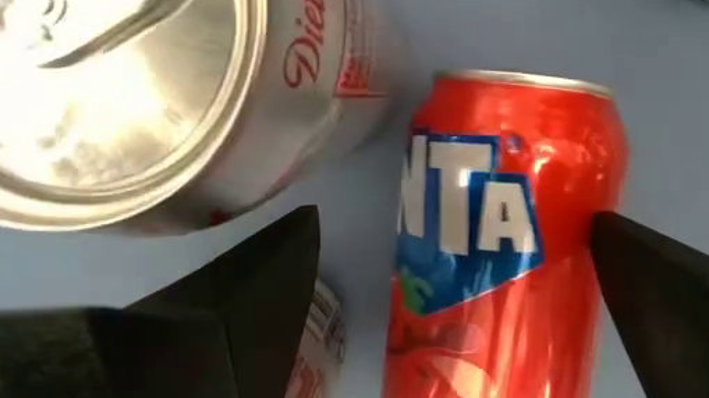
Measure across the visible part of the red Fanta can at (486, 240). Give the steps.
Real span ≈ 4.4 cm
Opposite edges: (398, 232), (588, 250)
Apparent span = √((588 − 398)² + (250 − 232)²) = 191 px
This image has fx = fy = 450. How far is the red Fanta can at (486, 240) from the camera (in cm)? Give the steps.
Distance from the camera = focal length × real span / apparent span = 450 × 4.4 / 191 = 10.4 cm
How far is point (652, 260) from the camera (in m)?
0.08
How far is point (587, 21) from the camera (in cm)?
15.2
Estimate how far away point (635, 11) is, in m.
0.15
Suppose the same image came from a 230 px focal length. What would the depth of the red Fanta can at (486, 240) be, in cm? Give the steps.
Distance from the camera = focal length × real span / apparent span = 230 × 4.4 / 191 = 5.3 cm
